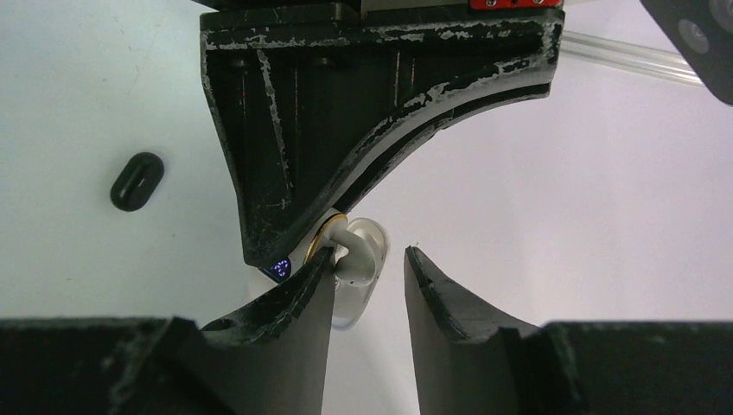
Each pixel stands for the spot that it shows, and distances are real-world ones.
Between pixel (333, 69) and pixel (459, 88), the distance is 3.9 centimeters.
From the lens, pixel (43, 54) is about 28.8 centimeters away.
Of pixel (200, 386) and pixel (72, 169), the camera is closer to pixel (200, 386).
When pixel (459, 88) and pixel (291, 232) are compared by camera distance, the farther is pixel (291, 232).
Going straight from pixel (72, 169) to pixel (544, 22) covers 40.4 centimeters.
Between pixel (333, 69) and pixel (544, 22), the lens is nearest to pixel (544, 22).
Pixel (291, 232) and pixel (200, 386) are 9.0 centimeters apart.
